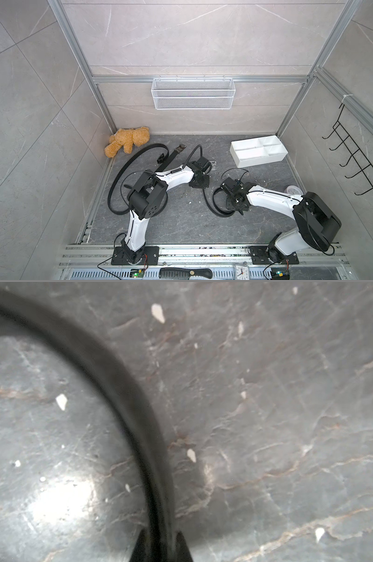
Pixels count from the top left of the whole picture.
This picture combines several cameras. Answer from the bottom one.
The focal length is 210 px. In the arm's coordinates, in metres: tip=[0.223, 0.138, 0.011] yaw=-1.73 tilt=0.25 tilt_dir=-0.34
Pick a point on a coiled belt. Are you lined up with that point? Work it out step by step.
Coiled belt: at (131, 403)
Where the gripper would land: (167, 530)
Error right in the picture: about -0.015 m
Error up in the picture: about 0.058 m
Picture right, in the arm's axes = (cos(yaw), sin(yaw)) = (cos(-1.73), sin(-1.73)) = (-0.159, -0.987)
Picture up, in the arm's axes = (-sin(yaw), cos(yaw)) = (0.987, -0.159)
Move = error right * picture right + error up * picture up = -0.015 * (-0.159, -0.987) + 0.058 * (0.987, -0.159) = (0.060, 0.006) m
Goal = tip + move = (0.223, 0.138) + (0.060, 0.006) = (0.283, 0.144) m
Length of the move = sqrt(0.060^2 + 0.006^2) = 0.060 m
Lined up (within 0.02 m)? 0.060 >= 0.02, so no
